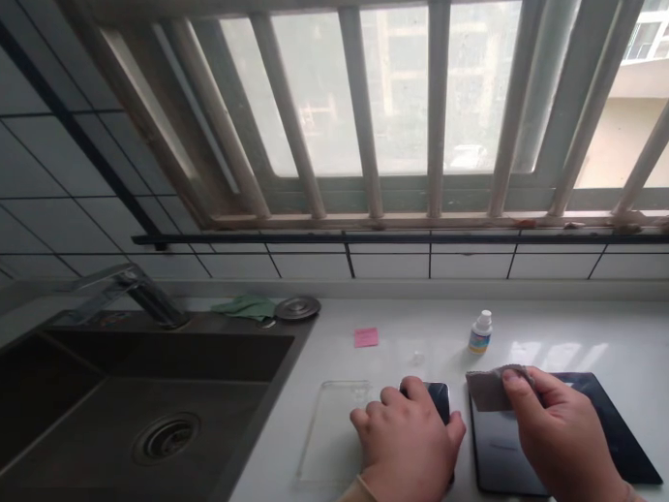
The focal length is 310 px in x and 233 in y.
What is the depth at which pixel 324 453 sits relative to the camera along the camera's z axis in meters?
0.343

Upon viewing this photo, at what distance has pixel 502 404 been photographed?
0.895 feet

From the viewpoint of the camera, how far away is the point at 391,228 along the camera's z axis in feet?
1.760

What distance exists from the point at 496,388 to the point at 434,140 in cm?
42.4

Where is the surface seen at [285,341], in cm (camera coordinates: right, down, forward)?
(-8.4, 21.5, 57.0)

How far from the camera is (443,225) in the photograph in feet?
1.648

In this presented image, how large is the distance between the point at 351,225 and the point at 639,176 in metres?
0.455

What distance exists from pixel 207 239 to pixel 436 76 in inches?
19.94

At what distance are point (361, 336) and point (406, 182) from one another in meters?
0.352

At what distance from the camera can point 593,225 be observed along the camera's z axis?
432 mm

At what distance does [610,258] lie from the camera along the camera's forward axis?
46.9 centimetres

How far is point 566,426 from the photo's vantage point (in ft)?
0.672

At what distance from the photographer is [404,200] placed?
511 mm

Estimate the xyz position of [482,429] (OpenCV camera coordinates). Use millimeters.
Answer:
(179, 292, 330)

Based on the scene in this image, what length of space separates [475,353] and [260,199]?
493 millimetres

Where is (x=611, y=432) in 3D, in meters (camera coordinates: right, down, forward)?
(0.325, 0.287, 0.287)

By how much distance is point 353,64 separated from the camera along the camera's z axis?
16.23 inches
